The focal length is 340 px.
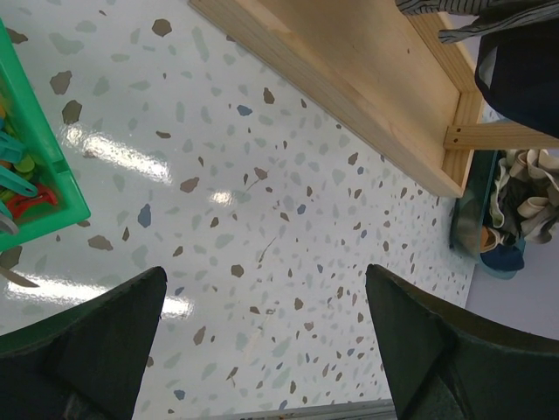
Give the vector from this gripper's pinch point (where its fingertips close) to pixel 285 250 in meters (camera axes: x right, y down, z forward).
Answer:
(0.008, 0.024, 0.287)

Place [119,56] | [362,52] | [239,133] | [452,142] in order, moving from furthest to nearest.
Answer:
[452,142] → [362,52] → [239,133] → [119,56]

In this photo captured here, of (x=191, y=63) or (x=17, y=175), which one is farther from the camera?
(x=191, y=63)

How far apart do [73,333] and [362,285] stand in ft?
1.675

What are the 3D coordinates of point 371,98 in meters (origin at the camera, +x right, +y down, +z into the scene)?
(0.129, -0.171, 0.508)

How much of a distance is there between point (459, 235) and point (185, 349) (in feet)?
2.018

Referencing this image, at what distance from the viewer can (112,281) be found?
302 mm

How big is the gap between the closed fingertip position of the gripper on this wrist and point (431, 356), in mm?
78

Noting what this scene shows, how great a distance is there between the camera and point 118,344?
103 mm

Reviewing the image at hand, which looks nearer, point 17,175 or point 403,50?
point 17,175

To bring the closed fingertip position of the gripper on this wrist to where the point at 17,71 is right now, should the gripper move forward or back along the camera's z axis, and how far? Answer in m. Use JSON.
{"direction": "forward", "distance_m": 0.036}

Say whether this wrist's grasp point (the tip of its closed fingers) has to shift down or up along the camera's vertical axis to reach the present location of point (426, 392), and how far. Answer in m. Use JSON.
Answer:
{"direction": "down", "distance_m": 0.023}

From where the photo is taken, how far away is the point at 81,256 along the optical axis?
0.933 feet

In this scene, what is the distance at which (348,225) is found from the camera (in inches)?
20.15

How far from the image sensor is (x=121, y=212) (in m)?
0.302

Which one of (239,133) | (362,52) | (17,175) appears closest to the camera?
(17,175)

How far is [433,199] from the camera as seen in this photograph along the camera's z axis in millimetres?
683

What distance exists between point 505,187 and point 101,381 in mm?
785

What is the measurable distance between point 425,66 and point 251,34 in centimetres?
39.5

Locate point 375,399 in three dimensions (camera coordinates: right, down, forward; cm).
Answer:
(16.5, 34.2, 61.9)

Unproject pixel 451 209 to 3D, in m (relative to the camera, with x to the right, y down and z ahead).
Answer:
(0.364, -0.007, 0.743)

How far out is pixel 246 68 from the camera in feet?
1.212

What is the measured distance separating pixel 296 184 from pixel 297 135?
61 millimetres

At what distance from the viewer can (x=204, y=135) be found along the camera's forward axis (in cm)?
34.6

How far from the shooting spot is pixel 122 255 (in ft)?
1.004

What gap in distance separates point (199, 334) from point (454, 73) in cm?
64.0

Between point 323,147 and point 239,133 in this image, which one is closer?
point 239,133
